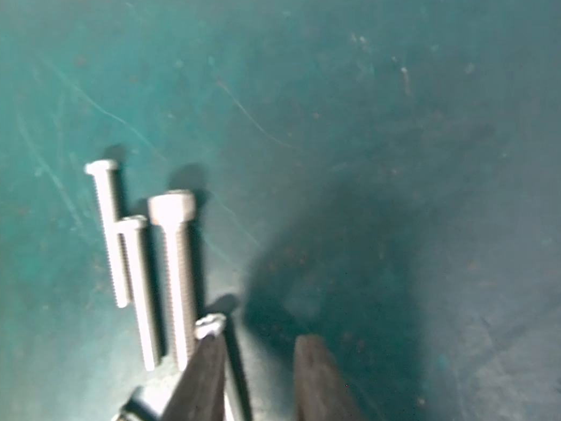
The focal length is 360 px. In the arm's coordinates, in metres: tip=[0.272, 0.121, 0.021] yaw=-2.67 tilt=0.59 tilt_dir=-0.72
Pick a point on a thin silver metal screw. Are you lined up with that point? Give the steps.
Thin silver metal screw: at (131, 226)
Spot straight below the gripper: (254, 345)
Error right in the picture ≈ -0.038 m
Error up in the picture ≈ 0.032 m
Picture right, in the arm's axes = (cos(yaw), sin(yaw)) = (cos(-2.67), sin(-2.67)) = (-0.891, -0.454)
Picture up, in the arm's axes = (-sin(yaw), cos(yaw)) = (0.454, -0.891)
Move = error right · picture right + error up · picture up = -0.038 · (-0.891, -0.454) + 0.032 · (0.454, -0.891) = (0.048, -0.011) m
Goal = tip + move = (0.272, 0.121) + (0.048, -0.011) = (0.320, 0.110) m
Length of the move = √(0.048² + (-0.011)²) = 0.049 m
Lined up (within 0.02 m)? 0.049 ≥ 0.02, so no
